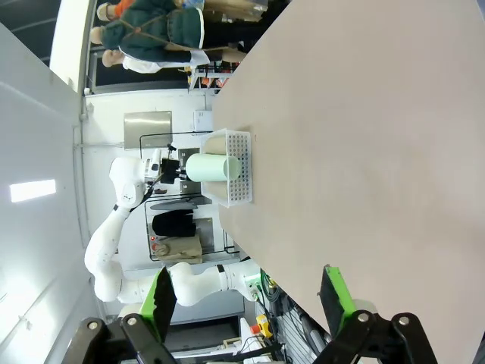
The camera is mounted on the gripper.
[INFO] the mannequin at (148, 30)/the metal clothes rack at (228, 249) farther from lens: metal clothes rack
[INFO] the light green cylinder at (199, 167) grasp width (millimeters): 69
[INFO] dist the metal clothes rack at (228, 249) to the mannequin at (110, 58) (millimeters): 3339
